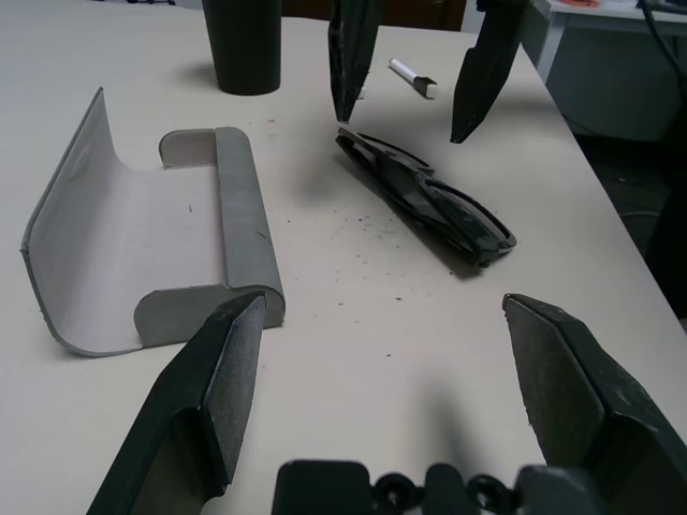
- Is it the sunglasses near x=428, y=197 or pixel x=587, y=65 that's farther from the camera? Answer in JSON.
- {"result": "pixel x=587, y=65"}
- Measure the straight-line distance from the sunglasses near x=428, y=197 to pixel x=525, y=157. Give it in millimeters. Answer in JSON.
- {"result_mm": 127}
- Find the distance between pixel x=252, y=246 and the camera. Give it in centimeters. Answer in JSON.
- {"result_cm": 17.9}
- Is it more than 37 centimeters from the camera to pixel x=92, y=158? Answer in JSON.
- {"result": false}
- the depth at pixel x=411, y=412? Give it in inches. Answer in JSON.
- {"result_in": 5.8}
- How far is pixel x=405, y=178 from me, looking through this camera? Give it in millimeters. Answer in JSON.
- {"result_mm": 244}
